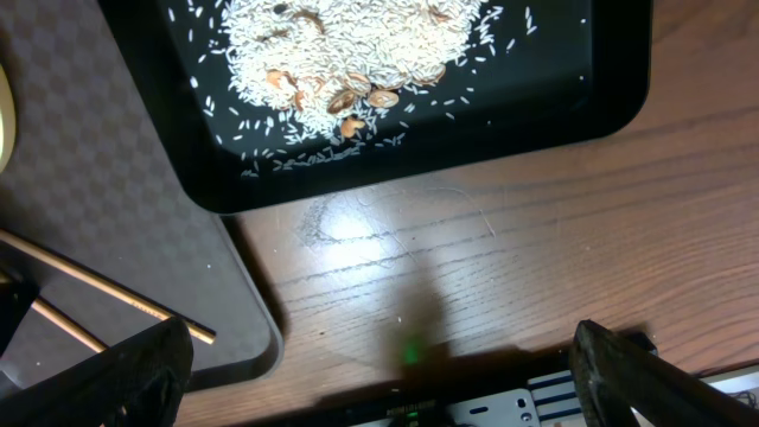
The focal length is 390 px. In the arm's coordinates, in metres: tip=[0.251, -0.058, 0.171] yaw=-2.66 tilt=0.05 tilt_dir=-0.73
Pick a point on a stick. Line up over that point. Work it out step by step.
Stick: at (19, 247)
Going straight down, the gripper lands at: (381, 174)
Offset right in the image ≈ -0.285 m
Offset up in the image ≈ -0.073 m
Image right, in the arm's axes = (cos(yaw), sin(yaw)) = (cos(-2.66), sin(-2.66)) = (-0.886, -0.463)
Image up, in the arm's axes = (-sin(yaw), cos(yaw)) = (0.463, -0.886)
Move = offset right × image right + offset up × image up = -0.285 × (-0.886, -0.463) + (-0.073) × (0.463, -0.886) = (0.219, 0.197) m
Target = tip + move = (0.251, -0.058) + (0.219, 0.197) = (0.470, 0.139) m
Distance to move = √(0.219² + 0.197²) = 0.295 m
Lined up already (within 0.02 m)? 0.295 ≥ 0.02, so no
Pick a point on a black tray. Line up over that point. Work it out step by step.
Black tray: at (562, 89)
Going straight down, the gripper lands at: (381, 174)
Offset right in the image ≈ 0.112 m
Offset up in the image ≈ 0.051 m
Image right, in the arm's axes = (cos(yaw), sin(yaw)) = (cos(-2.66), sin(-2.66)) = (-0.886, -0.463)
Image up, in the arm's axes = (-sin(yaw), cos(yaw)) = (0.463, -0.886)
Move = offset right × image right + offset up × image up = 0.112 × (-0.886, -0.463) + 0.051 × (0.463, -0.886) = (-0.076, -0.097) m
Target = tip + move = (0.251, -0.058) + (-0.076, -0.097) = (0.175, -0.155) m
Distance to move = √((-0.076)² + (-0.097)²) = 0.123 m
Lined up already (within 0.02 m)? 0.123 ≥ 0.02, so no
